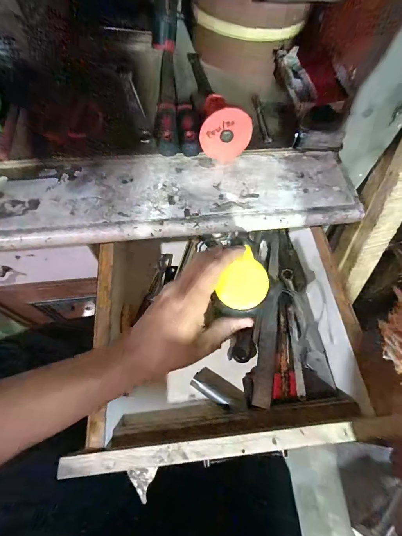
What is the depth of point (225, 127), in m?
0.401
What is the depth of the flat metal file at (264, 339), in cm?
41.5
